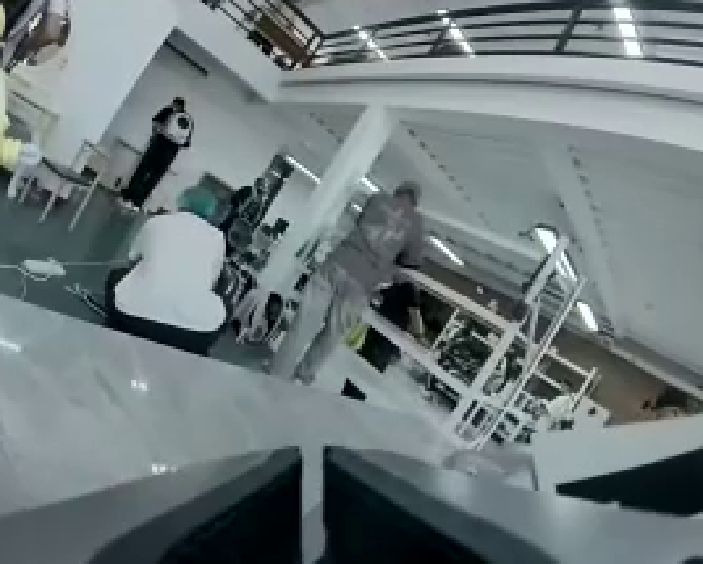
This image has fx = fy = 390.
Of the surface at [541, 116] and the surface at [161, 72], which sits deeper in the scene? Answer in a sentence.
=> That's the surface at [161, 72].
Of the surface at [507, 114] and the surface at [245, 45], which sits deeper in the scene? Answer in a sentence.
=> That's the surface at [245, 45].
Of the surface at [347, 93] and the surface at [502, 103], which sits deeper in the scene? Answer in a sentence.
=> That's the surface at [347, 93].
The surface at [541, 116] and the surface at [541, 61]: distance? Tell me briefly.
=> ~0.42 metres
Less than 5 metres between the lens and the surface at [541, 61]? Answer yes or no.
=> Yes
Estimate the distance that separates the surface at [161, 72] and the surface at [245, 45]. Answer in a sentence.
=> That's roughly 1.23 metres.
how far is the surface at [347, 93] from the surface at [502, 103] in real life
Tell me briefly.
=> Just about 1.88 metres.
